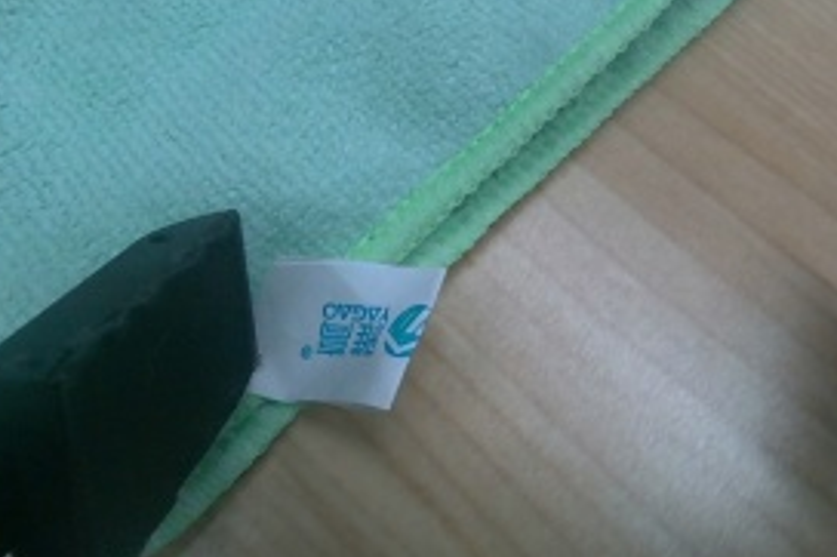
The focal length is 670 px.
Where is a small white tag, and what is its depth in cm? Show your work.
Location: (343, 312)
Endpoints: (341, 405), (352, 264)
Apparent size = √((352 − 341)² + (405 − 264)²) = 141 px
True size ≈ 2.0 cm
Distance = focal length × true size ÷ apparent size = 670 × 2.0 ÷ 141 = 9.5 cm
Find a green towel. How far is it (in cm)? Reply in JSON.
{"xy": [309, 29], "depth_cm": 12.2}
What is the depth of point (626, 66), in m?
0.121
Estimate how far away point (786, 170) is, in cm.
11.4
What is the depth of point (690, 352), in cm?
10.1
